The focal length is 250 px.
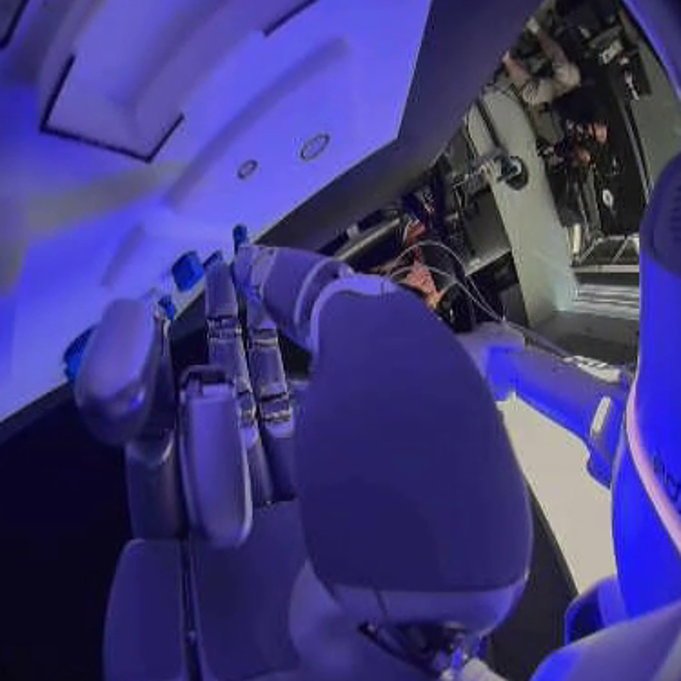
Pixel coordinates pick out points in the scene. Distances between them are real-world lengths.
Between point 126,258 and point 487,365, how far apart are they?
49.6 cm

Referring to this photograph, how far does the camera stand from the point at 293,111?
109mm

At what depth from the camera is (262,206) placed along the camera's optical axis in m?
0.19

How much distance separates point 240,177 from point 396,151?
22.5 cm

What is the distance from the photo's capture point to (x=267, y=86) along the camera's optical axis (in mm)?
82

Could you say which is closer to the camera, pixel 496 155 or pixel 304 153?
pixel 304 153

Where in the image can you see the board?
[48, 246]

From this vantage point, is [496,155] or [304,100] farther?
[496,155]

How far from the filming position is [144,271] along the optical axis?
0.455 feet

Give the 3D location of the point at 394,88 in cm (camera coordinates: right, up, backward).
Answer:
(4.4, 14.8, -14.2)

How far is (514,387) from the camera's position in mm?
391

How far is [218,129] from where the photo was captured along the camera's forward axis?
8.7 centimetres

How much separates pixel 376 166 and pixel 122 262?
291 mm

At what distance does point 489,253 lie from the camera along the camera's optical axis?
123.6 centimetres

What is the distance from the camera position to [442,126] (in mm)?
261

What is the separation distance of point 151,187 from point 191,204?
0.117 feet

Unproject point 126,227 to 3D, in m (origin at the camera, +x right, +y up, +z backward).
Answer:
(-0.110, 0.050, -0.091)
